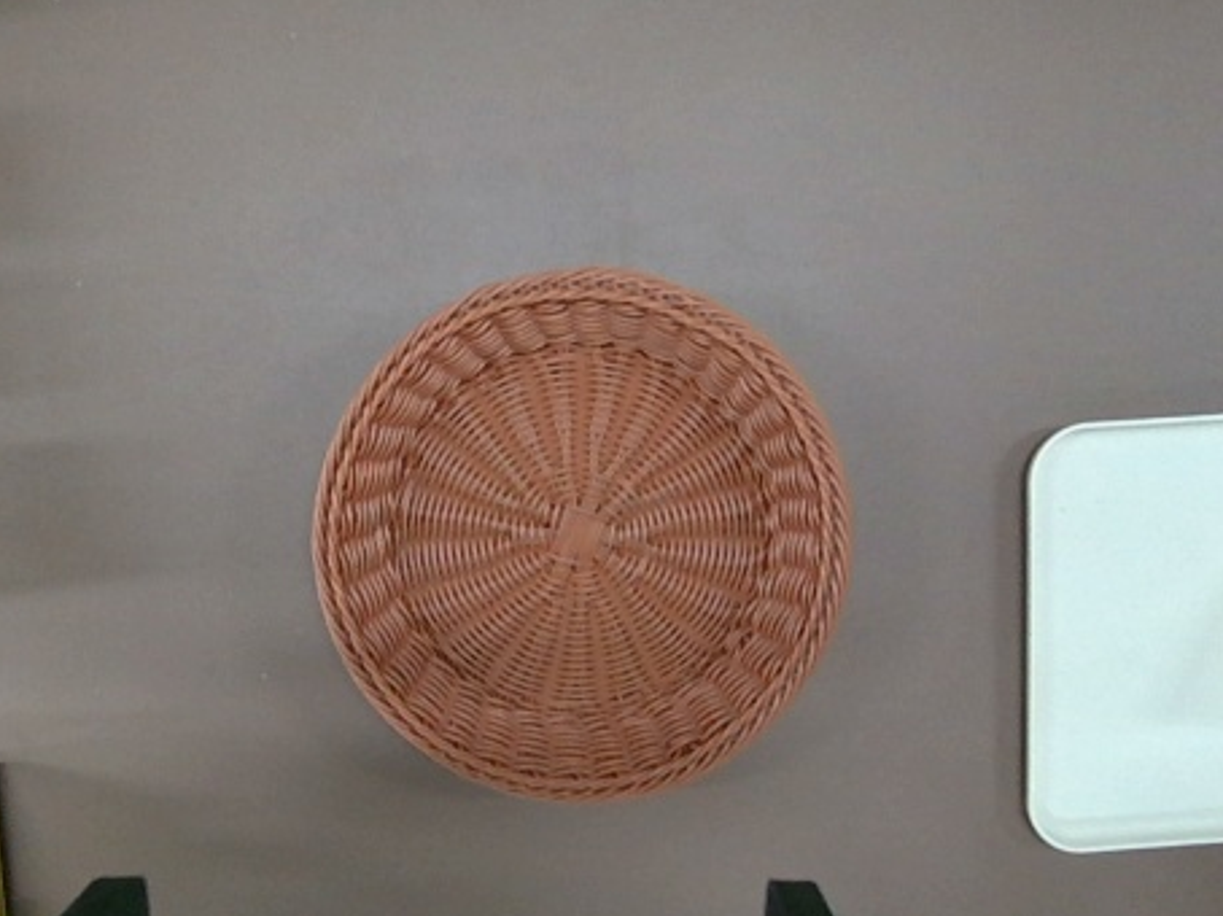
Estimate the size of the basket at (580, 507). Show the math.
Actual size ≈ 29.4 cm
Edges: (393, 724), (772, 345)
Size in the image = √((772 − 393)² + (724 − 345)²) = 536 px
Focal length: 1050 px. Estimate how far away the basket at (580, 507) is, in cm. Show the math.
Depth = focal length × actual size / size in the image = 1050 × 29.4 / 536 = 57.6 cm
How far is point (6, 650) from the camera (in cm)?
63.8
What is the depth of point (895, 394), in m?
0.616
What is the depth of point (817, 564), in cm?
58.2
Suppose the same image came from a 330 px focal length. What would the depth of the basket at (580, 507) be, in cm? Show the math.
Depth = focal length × actual size / size in the image = 330 × 29.4 / 536 = 18.1 cm
